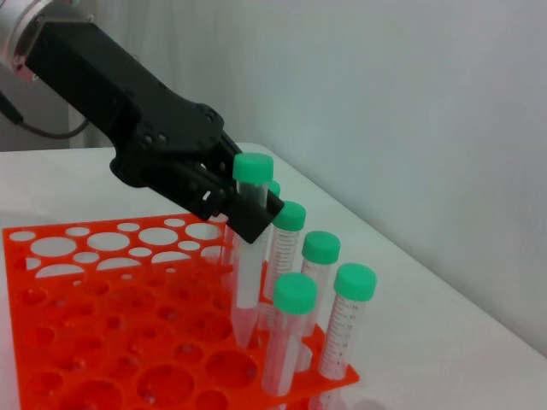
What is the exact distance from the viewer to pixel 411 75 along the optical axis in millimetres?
504

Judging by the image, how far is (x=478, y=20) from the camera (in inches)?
17.27

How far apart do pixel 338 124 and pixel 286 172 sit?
0.102 metres

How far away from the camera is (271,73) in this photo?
0.703 metres

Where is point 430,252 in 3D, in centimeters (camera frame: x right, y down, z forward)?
(15.0, 4.6, 51.4)

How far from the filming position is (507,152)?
433 millimetres

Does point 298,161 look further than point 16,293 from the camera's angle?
Yes

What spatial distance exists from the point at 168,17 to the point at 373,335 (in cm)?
75.5

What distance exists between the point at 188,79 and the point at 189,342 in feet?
2.308

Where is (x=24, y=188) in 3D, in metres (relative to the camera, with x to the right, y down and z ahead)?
(-0.253, -0.018, 0.518)

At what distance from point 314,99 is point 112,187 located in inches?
10.23

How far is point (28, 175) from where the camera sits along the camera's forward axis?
54.1 cm

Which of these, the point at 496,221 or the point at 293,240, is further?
the point at 496,221

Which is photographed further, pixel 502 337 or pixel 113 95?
pixel 502 337

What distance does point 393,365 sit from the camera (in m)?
0.380

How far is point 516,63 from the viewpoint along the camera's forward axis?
415mm

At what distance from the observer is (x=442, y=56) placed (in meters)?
0.473
